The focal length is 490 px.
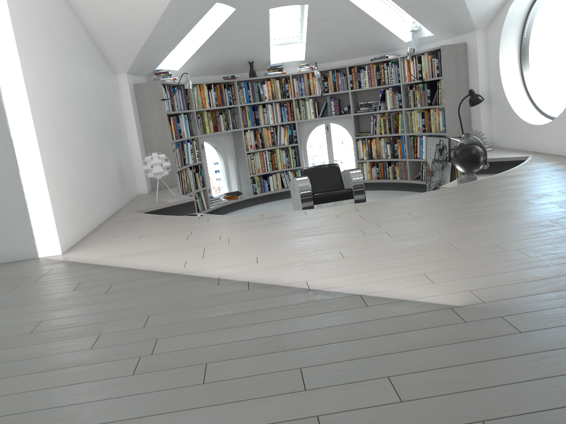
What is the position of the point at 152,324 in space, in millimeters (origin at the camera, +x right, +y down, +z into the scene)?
(-560, 549, 2107)

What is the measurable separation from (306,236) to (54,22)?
2813 mm

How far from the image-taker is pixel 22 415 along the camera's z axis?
1.54 metres

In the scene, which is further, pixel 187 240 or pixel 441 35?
pixel 441 35

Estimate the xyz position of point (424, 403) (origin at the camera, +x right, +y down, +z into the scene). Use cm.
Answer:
(39, 57, 135)

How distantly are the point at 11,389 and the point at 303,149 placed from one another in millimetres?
7295

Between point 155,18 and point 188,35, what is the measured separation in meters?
2.13

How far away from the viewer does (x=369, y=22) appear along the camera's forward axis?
7.16m

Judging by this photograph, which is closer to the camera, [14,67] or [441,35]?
[14,67]

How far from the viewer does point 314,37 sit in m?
7.67

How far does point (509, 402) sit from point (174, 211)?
14.2ft

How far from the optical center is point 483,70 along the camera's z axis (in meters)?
6.21

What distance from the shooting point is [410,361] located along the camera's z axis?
5.13ft

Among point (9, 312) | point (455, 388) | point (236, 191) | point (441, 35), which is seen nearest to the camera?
point (455, 388)

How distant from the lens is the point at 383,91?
7650 millimetres

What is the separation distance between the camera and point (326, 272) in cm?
248

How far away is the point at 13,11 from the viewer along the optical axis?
3.32m

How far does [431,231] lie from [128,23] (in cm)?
372

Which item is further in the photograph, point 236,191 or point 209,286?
point 236,191

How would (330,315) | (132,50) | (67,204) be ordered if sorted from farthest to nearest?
(132,50), (67,204), (330,315)

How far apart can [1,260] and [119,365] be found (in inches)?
89.2

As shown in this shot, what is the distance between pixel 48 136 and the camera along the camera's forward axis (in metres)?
3.62

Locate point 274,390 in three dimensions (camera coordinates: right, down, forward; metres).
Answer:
(-0.02, 0.59, 1.50)
